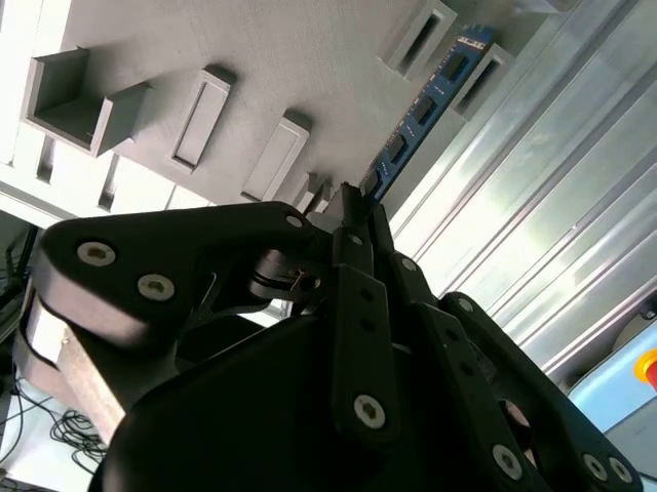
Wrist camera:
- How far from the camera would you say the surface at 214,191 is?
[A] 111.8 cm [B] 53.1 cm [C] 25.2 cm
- [C]
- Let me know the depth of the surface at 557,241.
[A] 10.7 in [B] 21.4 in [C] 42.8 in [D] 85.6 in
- [A]
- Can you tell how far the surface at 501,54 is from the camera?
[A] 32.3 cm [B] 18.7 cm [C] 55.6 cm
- [B]
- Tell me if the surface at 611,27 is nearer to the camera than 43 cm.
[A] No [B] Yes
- [B]
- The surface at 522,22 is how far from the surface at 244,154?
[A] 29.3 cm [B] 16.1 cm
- [B]
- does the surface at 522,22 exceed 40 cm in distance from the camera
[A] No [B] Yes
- [A]
